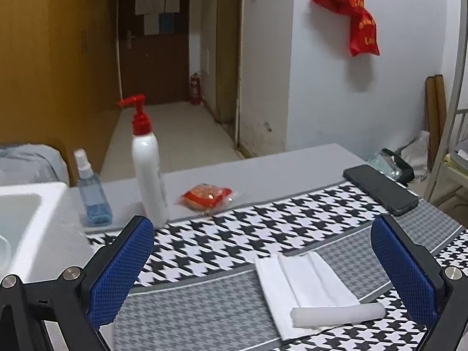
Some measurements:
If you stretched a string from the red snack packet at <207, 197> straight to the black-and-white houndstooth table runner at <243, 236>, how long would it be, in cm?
9.5
